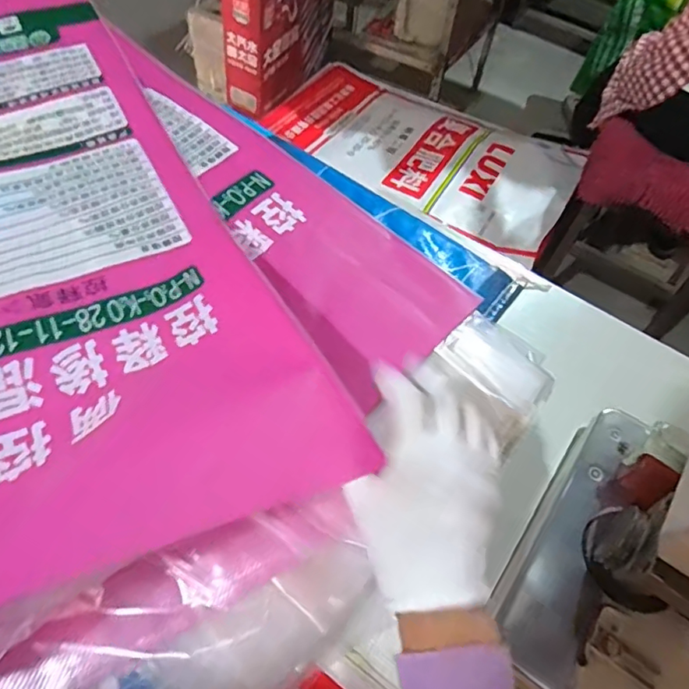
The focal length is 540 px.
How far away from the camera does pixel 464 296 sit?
1.749 ft

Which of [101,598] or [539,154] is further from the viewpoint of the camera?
[539,154]

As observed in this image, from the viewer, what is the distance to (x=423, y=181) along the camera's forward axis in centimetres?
138.6

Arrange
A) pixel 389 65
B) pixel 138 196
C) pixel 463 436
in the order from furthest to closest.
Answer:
1. pixel 389 65
2. pixel 138 196
3. pixel 463 436

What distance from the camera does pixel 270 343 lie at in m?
0.44

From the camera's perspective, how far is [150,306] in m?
0.49

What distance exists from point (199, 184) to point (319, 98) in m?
1.12

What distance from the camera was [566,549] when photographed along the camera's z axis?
409 millimetres

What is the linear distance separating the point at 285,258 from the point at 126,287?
152mm

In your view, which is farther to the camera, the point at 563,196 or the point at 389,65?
the point at 389,65

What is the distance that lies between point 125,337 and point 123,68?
15.94 inches

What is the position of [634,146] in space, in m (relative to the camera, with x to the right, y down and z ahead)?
(0.571, -0.390, 1.060)

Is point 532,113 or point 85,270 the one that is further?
point 532,113

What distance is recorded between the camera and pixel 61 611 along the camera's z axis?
35.9cm

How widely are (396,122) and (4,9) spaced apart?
1.01m

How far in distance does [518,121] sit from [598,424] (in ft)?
5.08

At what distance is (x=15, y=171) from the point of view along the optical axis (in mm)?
574

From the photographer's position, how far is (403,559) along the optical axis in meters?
0.31

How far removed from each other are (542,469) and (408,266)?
0.766ft

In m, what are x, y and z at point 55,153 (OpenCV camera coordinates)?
(-0.323, -0.214, 0.601)

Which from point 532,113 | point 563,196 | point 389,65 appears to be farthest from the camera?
point 389,65

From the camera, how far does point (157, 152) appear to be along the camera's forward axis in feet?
1.99

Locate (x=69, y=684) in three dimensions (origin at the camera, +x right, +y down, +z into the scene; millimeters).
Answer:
(-177, 219, 346)
